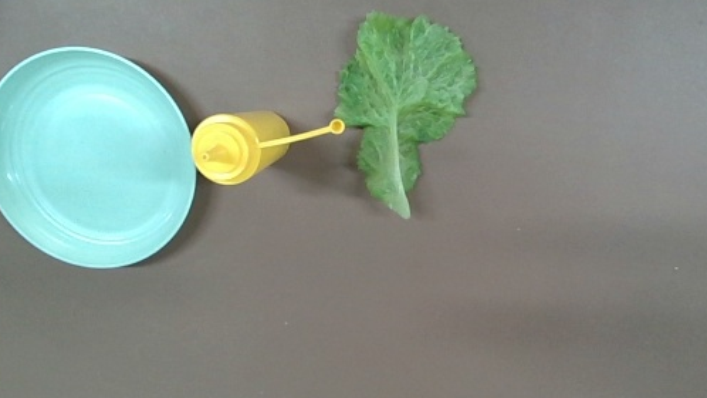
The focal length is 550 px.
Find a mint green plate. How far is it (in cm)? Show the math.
Position in the image: (85, 157)
Edge pixels: (87, 47), (87, 266)
Size in pixels = 266 - 47 = 219 px
True size: about 19.8 cm
Depth = focal length * true size / size in pixels = 550 * 19.8 / 219 = 49.7 cm
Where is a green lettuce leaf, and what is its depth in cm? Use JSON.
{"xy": [402, 97], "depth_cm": 47.2}
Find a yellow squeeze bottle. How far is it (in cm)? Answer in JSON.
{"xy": [237, 148], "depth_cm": 35.8}
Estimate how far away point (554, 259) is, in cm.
52.2
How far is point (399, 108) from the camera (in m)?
0.473
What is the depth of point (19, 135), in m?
0.502
